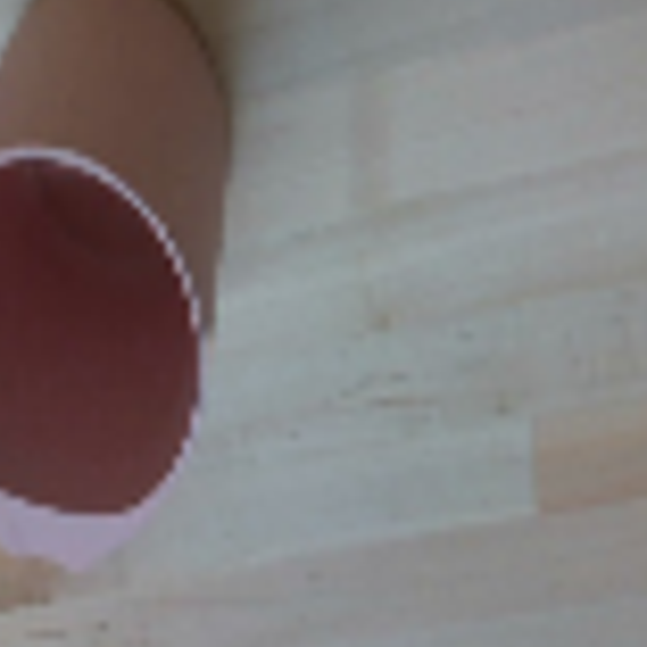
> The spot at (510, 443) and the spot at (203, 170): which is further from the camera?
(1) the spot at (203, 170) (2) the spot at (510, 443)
(2) the spot at (510, 443)
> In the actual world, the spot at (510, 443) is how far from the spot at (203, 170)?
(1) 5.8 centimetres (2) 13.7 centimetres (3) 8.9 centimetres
(2) 13.7 centimetres
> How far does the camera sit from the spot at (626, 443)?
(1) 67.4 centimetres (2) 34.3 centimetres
(2) 34.3 centimetres
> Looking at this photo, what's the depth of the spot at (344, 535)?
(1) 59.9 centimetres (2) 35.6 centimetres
(2) 35.6 centimetres
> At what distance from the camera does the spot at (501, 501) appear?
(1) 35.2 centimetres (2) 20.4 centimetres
(1) 35.2 centimetres
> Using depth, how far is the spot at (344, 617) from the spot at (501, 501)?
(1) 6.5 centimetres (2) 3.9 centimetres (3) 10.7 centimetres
(1) 6.5 centimetres
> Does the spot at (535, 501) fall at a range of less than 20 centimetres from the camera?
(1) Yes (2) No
(2) No
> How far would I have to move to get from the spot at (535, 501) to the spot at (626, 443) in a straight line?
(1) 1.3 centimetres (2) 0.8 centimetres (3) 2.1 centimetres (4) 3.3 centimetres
(4) 3.3 centimetres
